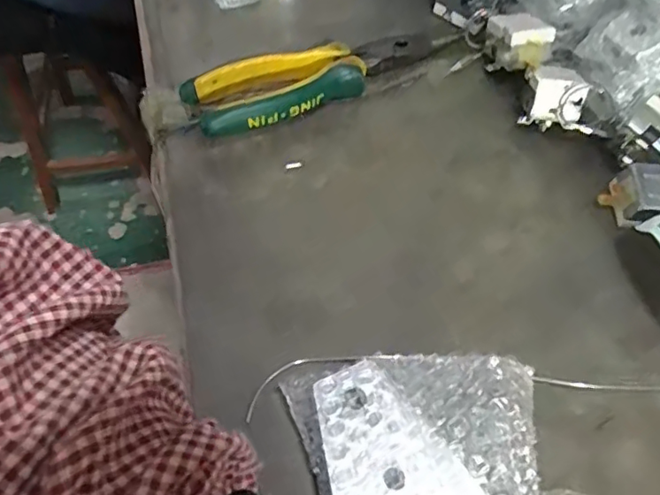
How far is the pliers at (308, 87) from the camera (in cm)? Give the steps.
Edges: (178, 95), (409, 42)
Physical size across the view ≈ 15.0 cm
Size in pixels = √((409 − 178)² + (95 − 42)²) = 237 px
Focal length ≈ 560 px
Distance = focal length × physical size ÷ size in pixels = 560 × 15.0 ÷ 237 = 35.4 cm
